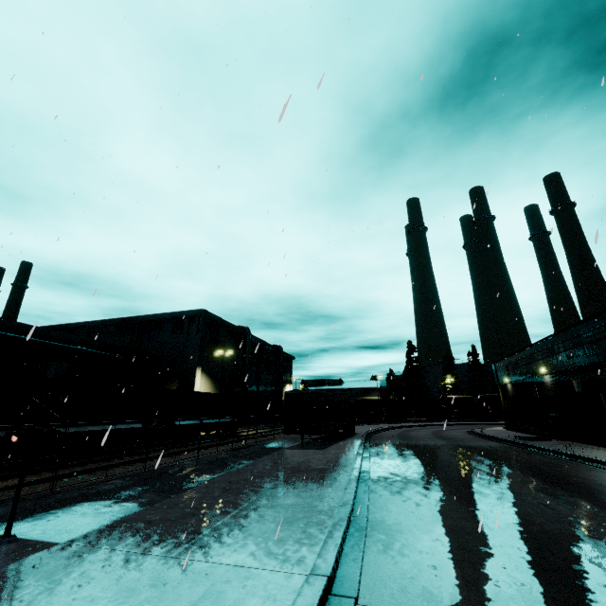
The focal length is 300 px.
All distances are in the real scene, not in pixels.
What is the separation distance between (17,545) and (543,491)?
14476 mm

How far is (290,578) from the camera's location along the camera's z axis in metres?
4.64

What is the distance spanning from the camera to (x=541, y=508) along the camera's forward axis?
28.0ft

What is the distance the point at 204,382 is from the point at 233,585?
1554 inches

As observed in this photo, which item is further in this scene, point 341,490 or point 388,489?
point 388,489

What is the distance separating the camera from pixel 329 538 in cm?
598

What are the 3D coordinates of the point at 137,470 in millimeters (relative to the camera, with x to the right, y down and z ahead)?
(-7345, 7429, 13469)

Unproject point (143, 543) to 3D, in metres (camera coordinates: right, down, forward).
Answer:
(-3.12, 4.69, 5.92)

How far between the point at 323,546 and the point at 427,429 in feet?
140

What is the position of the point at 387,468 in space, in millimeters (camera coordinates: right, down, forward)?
(4114, 8022, 14711)

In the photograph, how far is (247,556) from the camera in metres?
5.33

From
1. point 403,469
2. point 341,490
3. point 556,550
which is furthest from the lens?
point 403,469

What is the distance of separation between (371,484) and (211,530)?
7118 mm

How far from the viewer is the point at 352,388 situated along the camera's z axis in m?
74.9

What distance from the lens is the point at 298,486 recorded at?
10250 mm

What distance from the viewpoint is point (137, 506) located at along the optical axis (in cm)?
953

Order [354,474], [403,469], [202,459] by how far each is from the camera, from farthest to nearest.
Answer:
[202,459] → [403,469] → [354,474]

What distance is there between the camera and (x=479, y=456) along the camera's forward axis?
1789 centimetres

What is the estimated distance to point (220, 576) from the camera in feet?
15.5

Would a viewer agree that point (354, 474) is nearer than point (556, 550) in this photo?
No

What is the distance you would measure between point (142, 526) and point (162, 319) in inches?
1590

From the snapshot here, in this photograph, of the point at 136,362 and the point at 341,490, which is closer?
the point at 341,490

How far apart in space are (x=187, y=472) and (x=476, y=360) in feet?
244
